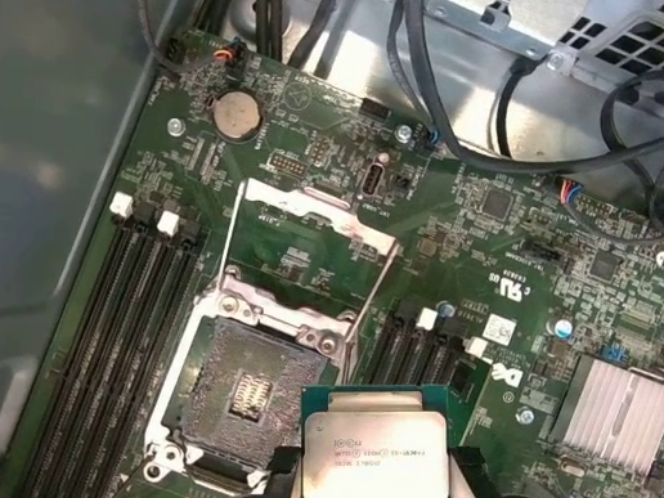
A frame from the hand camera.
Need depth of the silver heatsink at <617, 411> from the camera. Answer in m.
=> It's about 0.23m away.
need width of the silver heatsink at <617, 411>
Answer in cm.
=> 5cm or so.
